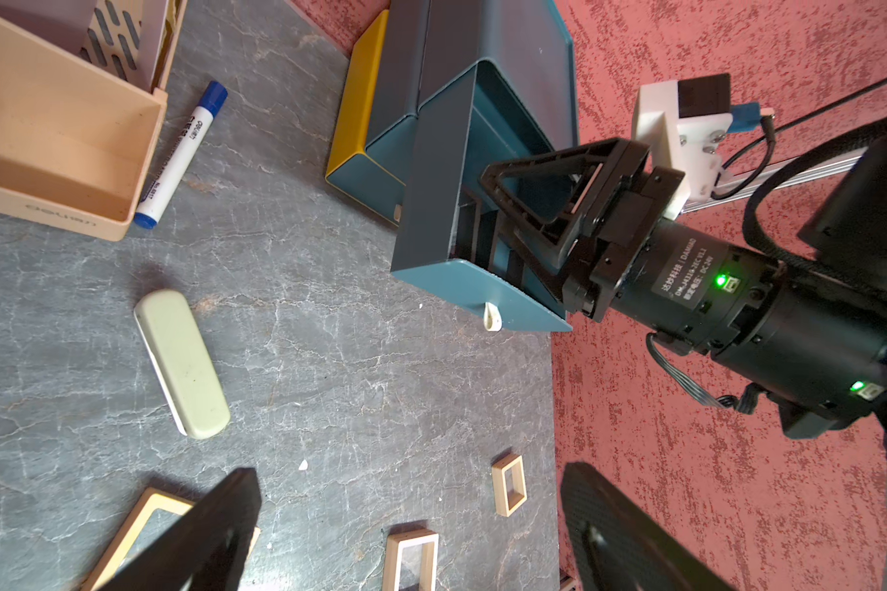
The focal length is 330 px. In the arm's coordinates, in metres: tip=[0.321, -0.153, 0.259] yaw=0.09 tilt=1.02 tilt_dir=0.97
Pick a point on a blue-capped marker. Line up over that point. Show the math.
Blue-capped marker: at (156, 198)
Going straight down, the gripper lands at: (198, 423)
Offset right in the image ≈ -0.044 m
Offset up in the image ≈ 0.158 m
Image right, in the arm's axes = (cos(yaw), sin(yaw)) = (cos(0.09), sin(0.09)) = (0.996, 0.090)
Image up, in the arm's axes = (-sin(yaw), cos(yaw)) = (-0.090, 0.996)
Move = offset right * image right + offset up * image up = -0.044 * (0.996, 0.090) + 0.158 * (-0.090, 0.996) = (-0.058, 0.153) m
Goal = tip + move = (0.321, -0.153) + (-0.058, 0.153) = (0.263, 0.000) m
Length of the move = sqrt((-0.058)^2 + 0.153^2) = 0.164 m
Lined up already (within 0.02 m)? 0.164 >= 0.02, so no
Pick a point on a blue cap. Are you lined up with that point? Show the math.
Blue cap: at (216, 93)
Going straight down, the gripper lands at: (198, 423)
Offset right in the image ≈ -0.017 m, ignoring height (the point only appears right of the landing spot because of the viewpoint)
Offset up in the image ≈ 0.267 m
Image right, in the arm's axes = (cos(yaw), sin(yaw)) = (cos(0.09), sin(0.09)) = (0.996, 0.090)
Image up, in the arm's axes = (-sin(yaw), cos(yaw)) = (-0.090, 0.996)
Move = offset right * image right + offset up * image up = -0.017 * (0.996, 0.090) + 0.267 * (-0.090, 0.996) = (-0.041, 0.264) m
Goal = tip + move = (0.321, -0.153) + (-0.041, 0.264) = (0.280, 0.111) m
Length of the move = sqrt((-0.041)^2 + 0.264^2) = 0.267 m
Lined up (within 0.02 m)? 0.267 >= 0.02, so no
